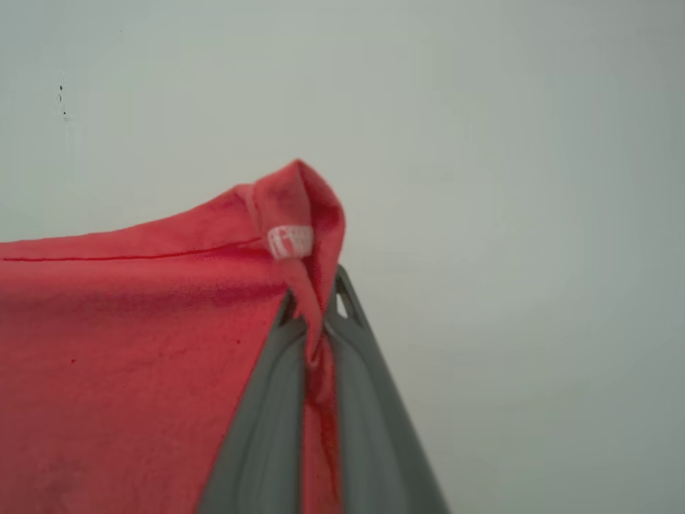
<question>Let me check the distance from the spot at pixel x=529, y=367 to the spot at pixel x=443, y=438. Use centimetres. No need to be exact. Reply in plain English.</question>
<answer>The real-world distance between the spot at pixel x=529, y=367 and the spot at pixel x=443, y=438 is approximately 11 cm.</answer>
<question>Is the spot at pixel x=404, y=82 more than 60 cm from where the picture was taken? (yes/no)</question>
<answer>no</answer>
<question>the camera and the spot at pixel x=582, y=323 less than 40 cm apart? (yes/no)</question>
<answer>yes</answer>
<question>Looking at this photo, what's the depth of the spot at pixel x=141, y=87 in centimetres? No need to be exact. Reply in plain English.</question>
<answer>The camera sees the spot at pixel x=141, y=87 at a depth of 35 cm.</answer>
<question>Using depth, how far is the spot at pixel x=657, y=228 from the spot at pixel x=404, y=82 in centimetres? No need to be exact. Reply in plain English.</question>
<answer>Taking depth into account, the spot at pixel x=657, y=228 and the spot at pixel x=404, y=82 are 25 cm apart.</answer>
